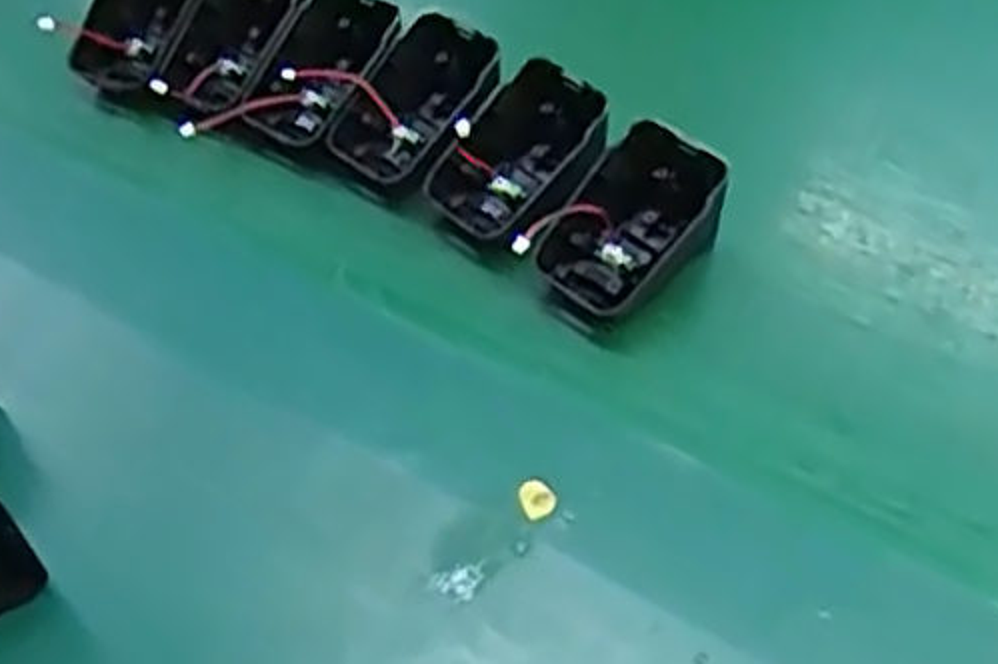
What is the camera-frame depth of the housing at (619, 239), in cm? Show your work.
Edges: (710, 148), (565, 318)
Physical size parallel to the image plane ≈ 7.9 cm
Size in the image = √((710 − 565)² + (318 − 148)²) = 223 px
Focal length ≈ 1270 px
Distance = focal length × physical size / size in the image = 1270 × 7.9 / 223 = 45.0 cm
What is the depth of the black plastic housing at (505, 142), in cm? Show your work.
Edges: (589, 82), (455, 234)
Physical size parallel to the image plane ≈ 7.4 cm
Size in the image = √((589 − 455)² + (234 − 82)²) = 203 px
Distance = focal length × physical size / size in the image = 1270 × 7.4 / 203 = 46.3 cm
